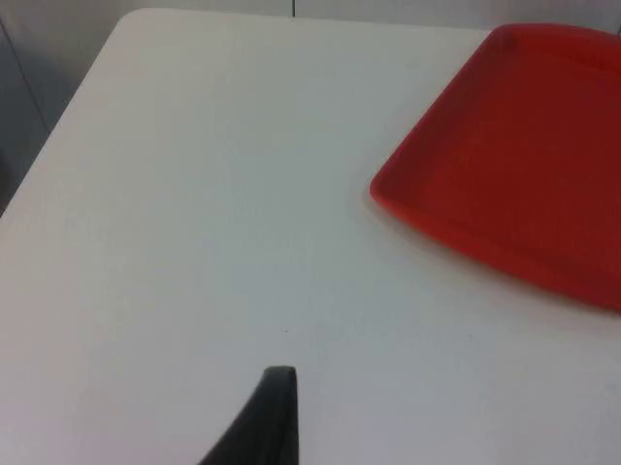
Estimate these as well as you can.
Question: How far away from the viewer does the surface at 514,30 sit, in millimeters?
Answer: Approximately 695 mm

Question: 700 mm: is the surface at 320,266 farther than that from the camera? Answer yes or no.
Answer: No

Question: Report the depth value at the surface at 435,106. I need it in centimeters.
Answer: Approximately 61.0 cm

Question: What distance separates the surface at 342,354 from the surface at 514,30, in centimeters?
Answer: Approximately 46.5 cm

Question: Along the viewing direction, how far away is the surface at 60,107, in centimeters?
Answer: Approximately 89.1 cm

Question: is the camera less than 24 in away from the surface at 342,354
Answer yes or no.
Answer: Yes

